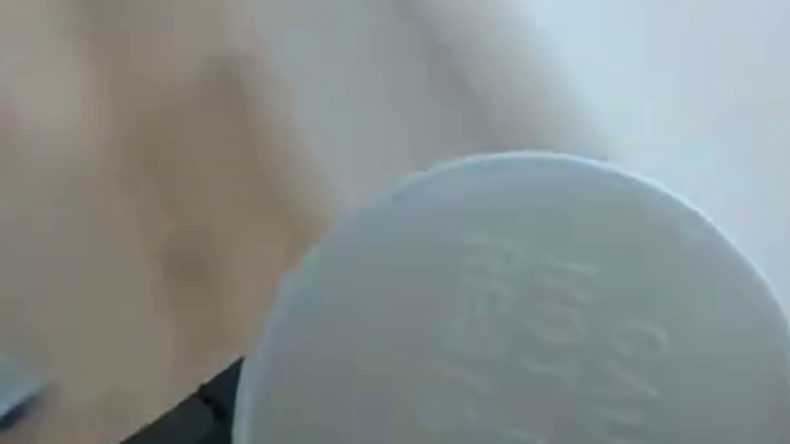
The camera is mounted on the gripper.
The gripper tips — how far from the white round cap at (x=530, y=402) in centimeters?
5.1 centimetres
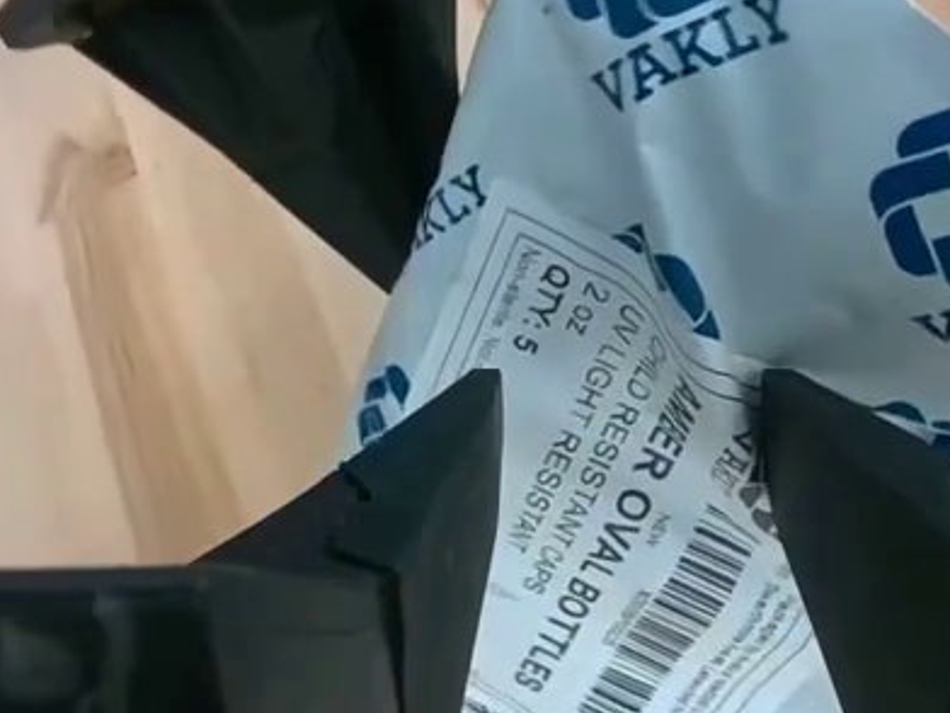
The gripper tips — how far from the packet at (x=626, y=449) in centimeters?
0.9 centimetres
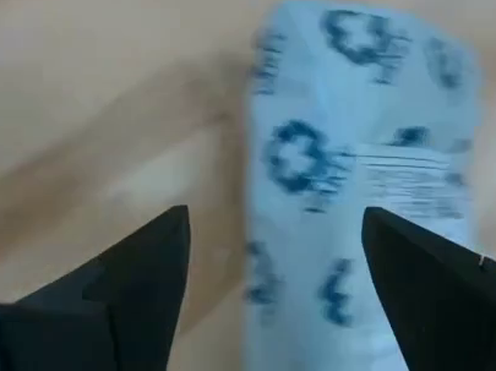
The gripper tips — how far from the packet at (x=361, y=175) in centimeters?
4.7 centimetres
